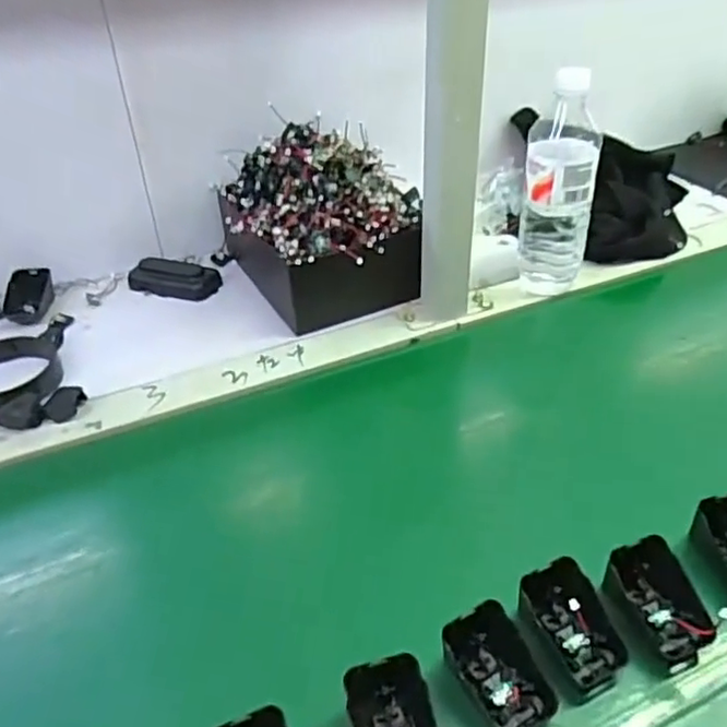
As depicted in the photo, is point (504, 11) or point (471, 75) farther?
point (504, 11)

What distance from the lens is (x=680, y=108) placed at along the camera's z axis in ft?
3.753

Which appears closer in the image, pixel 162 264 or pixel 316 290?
pixel 316 290

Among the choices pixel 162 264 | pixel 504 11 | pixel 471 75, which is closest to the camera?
pixel 471 75

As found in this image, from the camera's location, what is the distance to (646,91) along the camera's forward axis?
3.792ft

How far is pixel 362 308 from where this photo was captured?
0.698 metres

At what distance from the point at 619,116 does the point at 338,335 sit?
80.0 cm

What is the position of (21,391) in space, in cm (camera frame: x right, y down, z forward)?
(-31.5, 2.6, 62.4)

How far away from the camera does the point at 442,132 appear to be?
0.595 m

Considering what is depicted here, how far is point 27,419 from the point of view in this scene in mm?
597

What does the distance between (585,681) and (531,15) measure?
3.591ft

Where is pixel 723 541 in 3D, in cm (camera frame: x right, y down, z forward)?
(24.9, 12.3, 46.9)

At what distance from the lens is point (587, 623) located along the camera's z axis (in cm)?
42.0

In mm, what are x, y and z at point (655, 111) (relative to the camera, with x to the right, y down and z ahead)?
(502, -433, 1166)

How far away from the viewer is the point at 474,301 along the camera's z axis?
0.735 metres

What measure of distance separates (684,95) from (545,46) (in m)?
0.248

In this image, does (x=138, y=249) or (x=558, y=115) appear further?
(x=138, y=249)

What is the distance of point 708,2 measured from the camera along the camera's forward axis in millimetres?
1047

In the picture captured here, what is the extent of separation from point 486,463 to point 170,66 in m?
0.604

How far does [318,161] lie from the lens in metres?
0.720

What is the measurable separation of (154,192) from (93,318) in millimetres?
164

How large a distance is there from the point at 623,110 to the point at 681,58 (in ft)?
0.385

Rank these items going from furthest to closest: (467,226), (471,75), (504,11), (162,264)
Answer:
(504,11)
(162,264)
(467,226)
(471,75)
